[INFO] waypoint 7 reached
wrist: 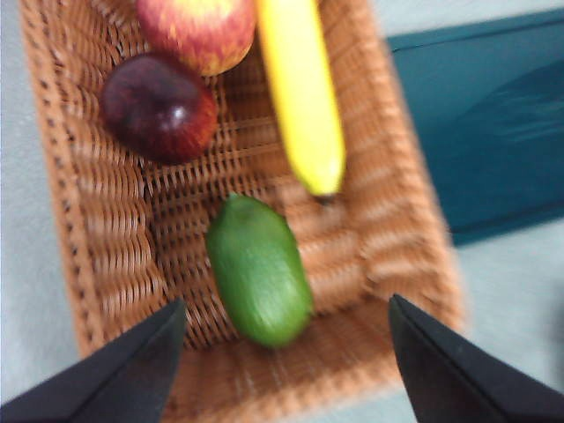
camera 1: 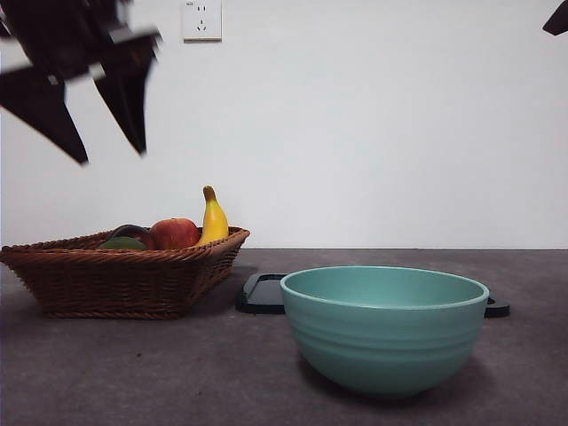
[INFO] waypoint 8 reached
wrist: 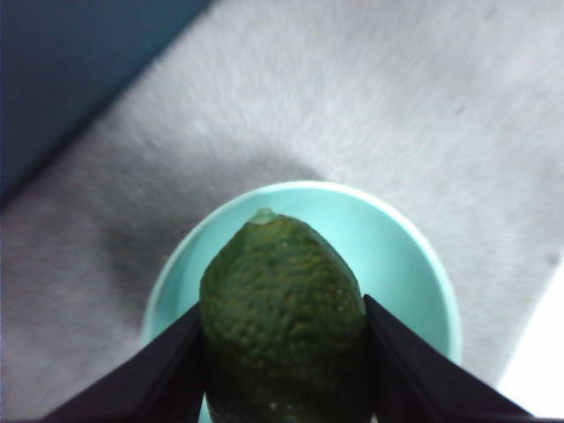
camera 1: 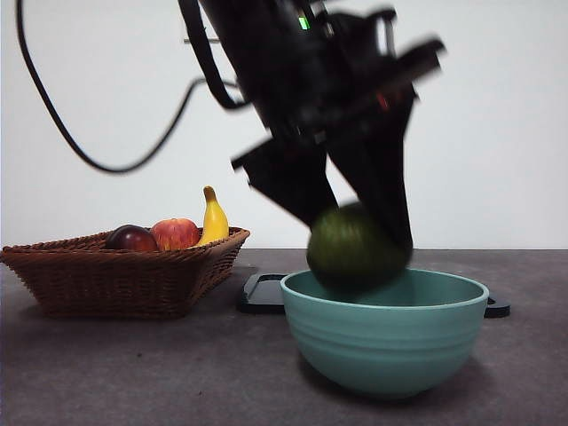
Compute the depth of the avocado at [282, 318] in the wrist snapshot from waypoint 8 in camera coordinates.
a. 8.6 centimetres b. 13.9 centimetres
a
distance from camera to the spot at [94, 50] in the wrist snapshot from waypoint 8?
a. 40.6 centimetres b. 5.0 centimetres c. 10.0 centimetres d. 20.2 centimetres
d
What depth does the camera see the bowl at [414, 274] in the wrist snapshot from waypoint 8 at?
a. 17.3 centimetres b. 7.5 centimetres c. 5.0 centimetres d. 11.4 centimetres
a
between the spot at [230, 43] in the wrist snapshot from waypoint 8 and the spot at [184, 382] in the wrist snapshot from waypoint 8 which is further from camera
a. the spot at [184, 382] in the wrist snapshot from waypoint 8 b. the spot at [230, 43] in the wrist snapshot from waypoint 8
b
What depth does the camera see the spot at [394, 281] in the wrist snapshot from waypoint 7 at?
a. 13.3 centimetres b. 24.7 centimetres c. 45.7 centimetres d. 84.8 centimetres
b
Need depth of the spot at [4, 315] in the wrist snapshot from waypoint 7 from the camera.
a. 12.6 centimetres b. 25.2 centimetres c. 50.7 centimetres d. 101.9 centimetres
b
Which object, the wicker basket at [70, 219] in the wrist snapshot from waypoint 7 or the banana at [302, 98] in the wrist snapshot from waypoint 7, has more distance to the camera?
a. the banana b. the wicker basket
a
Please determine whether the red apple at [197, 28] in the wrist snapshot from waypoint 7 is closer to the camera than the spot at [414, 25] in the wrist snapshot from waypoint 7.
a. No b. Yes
b
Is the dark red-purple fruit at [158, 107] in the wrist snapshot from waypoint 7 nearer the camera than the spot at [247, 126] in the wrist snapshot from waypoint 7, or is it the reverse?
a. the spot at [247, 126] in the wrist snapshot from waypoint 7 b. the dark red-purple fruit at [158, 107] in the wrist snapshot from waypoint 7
b
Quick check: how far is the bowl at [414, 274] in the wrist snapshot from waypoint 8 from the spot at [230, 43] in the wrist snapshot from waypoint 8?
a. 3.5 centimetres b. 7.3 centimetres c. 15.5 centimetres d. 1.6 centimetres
c
